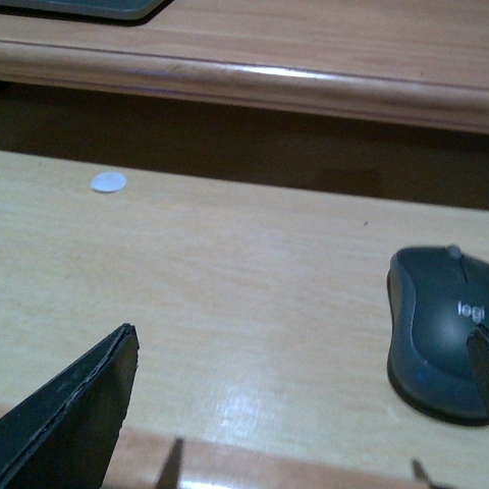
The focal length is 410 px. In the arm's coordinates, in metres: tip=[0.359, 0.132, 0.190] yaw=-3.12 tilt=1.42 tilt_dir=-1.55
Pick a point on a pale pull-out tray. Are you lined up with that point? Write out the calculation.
Pale pull-out tray: at (225, 274)
Going straight down, the gripper lands at: (285, 481)
Gap right in the image ≈ -0.032 m
Gap up in the image ≈ 0.110 m
Image right, in the arm's axes = (cos(yaw), sin(yaw)) = (cos(-3.12), sin(-3.12)) = (-1.000, -0.022)
Image up, in the arm's axes = (-sin(yaw), cos(yaw)) = (0.022, -1.000)
Move = gap right × image right + gap up × image up = -0.032 × (-1.000, -0.022) + 0.110 × (0.022, -1.000) = (0.034, -0.109) m
Target = tip + move = (0.359, 0.132) + (0.034, -0.109) = (0.393, 0.023) m
Distance to move = √(0.034² + (-0.109)²) = 0.114 m
Lined up (within 0.02 m)? 0.114 ≥ 0.02, so no
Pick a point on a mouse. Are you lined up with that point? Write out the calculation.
Mouse: at (449, 324)
Going straight down, the gripper lands at: (285, 481)
Gap right in the image ≈ 0.070 m
Gap up in the image ≈ 0.050 m
Image right, in the arm's axes = (cos(yaw), sin(yaw)) = (cos(-3.12), sin(-3.12)) = (-1.000, -0.022)
Image up, in the arm's axes = (-sin(yaw), cos(yaw)) = (0.022, -1.000)
Move = gap right × image right + gap up × image up = 0.070 × (-1.000, -0.022) + 0.050 × (0.022, -1.000) = (-0.069, -0.052) m
Target = tip + move = (0.359, 0.132) + (-0.069, -0.052) = (0.290, 0.080) m
Distance to move = √((-0.069)² + (-0.052)²) = 0.086 m
Lined up (within 0.02 m)? 0.086 ≥ 0.02, so no
